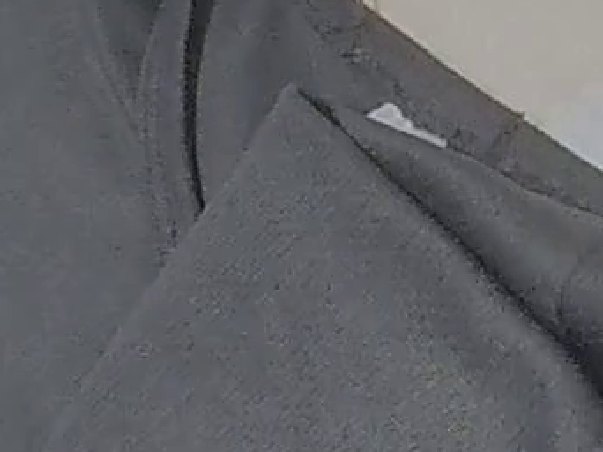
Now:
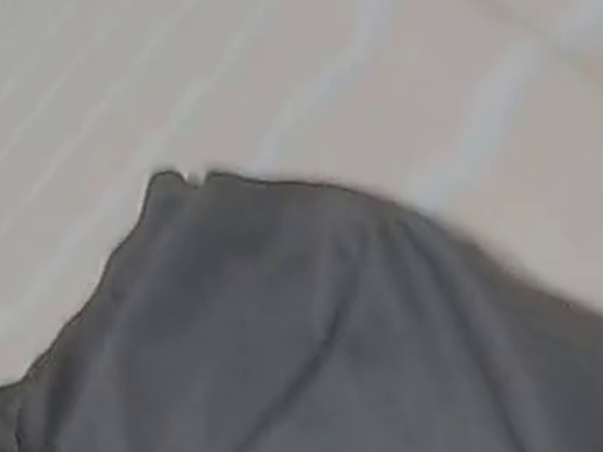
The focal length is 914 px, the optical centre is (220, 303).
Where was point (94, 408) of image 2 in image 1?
out of view
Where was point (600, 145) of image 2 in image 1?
out of view
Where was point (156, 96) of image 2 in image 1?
out of view
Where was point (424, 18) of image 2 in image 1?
out of view
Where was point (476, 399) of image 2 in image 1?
out of view
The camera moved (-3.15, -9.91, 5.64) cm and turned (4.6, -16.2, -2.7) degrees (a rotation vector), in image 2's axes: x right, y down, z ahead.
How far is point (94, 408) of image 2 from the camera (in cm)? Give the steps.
Same point in image 1: out of view, so can't triangulate
Depth by eye ~ 30.7 cm
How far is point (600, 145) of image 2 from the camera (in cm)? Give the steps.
Same point in image 1: out of view, so can't triangulate
Depth by eye ~ 20.3 cm
